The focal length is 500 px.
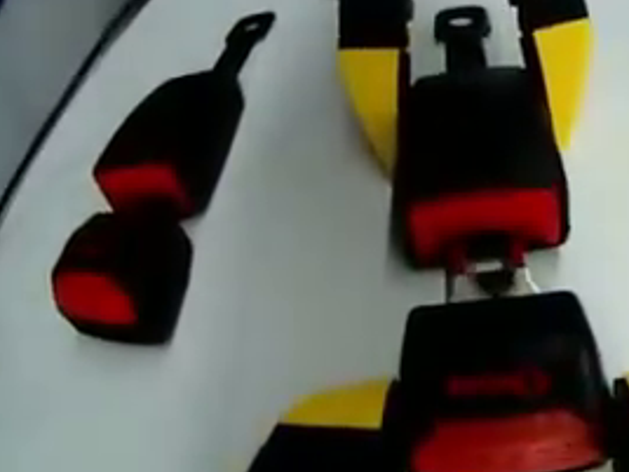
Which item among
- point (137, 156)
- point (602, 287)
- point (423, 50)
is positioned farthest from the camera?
point (423, 50)

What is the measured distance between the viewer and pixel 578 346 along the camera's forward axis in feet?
0.334

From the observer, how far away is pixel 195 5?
348mm

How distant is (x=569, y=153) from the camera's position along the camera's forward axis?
0.162 meters

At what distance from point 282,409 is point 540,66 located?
0.138 metres

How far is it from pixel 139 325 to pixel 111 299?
13 mm

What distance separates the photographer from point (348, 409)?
97mm

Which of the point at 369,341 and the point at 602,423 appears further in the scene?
the point at 369,341

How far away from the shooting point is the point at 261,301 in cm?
17.2

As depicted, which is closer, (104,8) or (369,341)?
(369,341)

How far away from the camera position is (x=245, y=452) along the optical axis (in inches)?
5.66

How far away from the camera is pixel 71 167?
10.58 inches

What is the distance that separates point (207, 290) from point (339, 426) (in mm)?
103

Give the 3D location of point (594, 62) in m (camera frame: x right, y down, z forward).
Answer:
(0.123, -0.078, 0.185)

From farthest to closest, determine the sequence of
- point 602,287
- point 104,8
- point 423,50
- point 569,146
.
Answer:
point 104,8 → point 423,50 → point 569,146 → point 602,287

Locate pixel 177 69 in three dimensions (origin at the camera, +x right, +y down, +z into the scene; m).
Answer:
(-0.092, -0.097, 0.293)

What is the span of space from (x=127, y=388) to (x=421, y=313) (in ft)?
0.380

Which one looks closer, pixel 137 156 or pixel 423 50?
pixel 137 156

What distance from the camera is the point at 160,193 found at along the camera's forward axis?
0.629 feet

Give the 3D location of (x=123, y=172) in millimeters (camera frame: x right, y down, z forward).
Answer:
(-80, -22, 191)

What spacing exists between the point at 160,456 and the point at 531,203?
0.145 metres

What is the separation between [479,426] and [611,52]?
183 mm

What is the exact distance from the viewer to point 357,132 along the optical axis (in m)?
0.205
